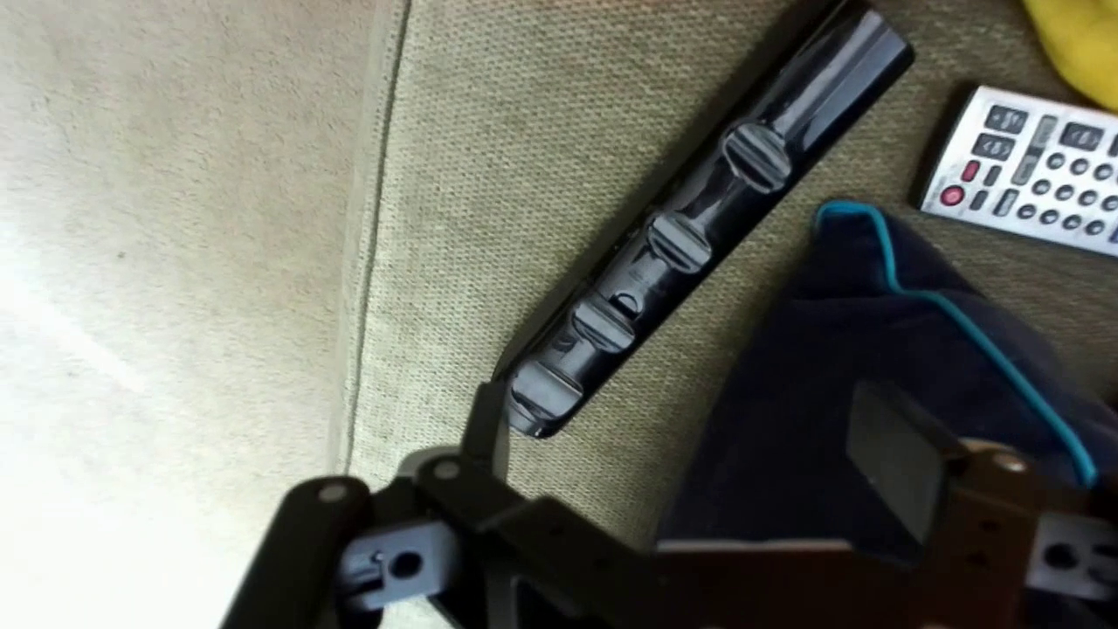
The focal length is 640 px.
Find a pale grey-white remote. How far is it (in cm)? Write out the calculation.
Pixel: (1031, 171)
Opposite edges: (1015, 234), (1047, 100)
Span in pixels = √((1047 - 1015)² + (234 - 100)²) = 138 px
Real span ≈ 5.2 cm
Distance from the camera = focal length × real span / span in pixels = 640 × 5.2 / 138 = 24.1 cm
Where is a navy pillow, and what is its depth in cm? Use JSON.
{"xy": [787, 420], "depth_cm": 23.3}
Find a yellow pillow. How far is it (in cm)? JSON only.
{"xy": [1083, 43], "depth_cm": 23.1}
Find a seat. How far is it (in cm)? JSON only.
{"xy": [523, 130], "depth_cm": 27.6}
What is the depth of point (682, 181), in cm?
26.0
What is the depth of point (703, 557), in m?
0.094
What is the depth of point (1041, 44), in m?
0.244
